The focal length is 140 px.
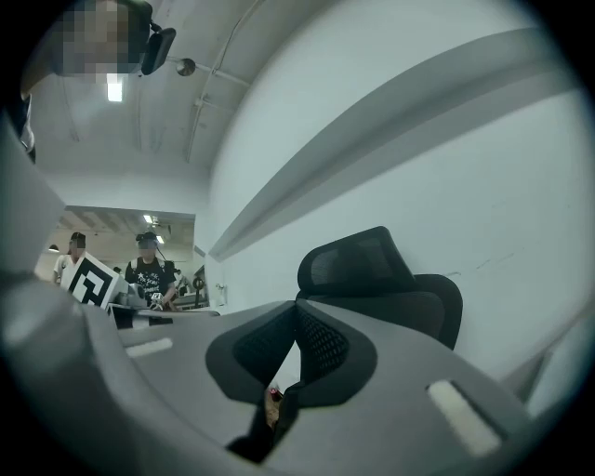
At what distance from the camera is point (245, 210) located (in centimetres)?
80.5

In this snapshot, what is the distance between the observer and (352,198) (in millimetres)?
461

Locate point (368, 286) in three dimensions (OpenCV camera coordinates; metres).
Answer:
(0.187, 0.137, 0.338)

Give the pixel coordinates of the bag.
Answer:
(273, 418)

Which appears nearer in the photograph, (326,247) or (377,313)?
(377,313)

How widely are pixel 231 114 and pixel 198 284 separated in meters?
2.471

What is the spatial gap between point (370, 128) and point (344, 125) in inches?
3.92

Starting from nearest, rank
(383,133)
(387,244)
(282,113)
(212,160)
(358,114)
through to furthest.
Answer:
1. (387,244)
2. (358,114)
3. (383,133)
4. (282,113)
5. (212,160)

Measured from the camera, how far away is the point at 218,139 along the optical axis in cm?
176.5

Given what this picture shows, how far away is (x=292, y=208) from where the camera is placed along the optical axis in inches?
27.46

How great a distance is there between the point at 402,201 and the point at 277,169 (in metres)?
0.455

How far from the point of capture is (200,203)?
1.999 metres

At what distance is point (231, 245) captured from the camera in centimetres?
143.6

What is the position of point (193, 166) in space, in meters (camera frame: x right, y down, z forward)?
(-1.874, -1.232, 2.036)

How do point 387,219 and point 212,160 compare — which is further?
point 212,160

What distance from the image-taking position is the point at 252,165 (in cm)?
73.0

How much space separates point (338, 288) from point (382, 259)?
0.173 m

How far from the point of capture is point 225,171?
1.254 metres
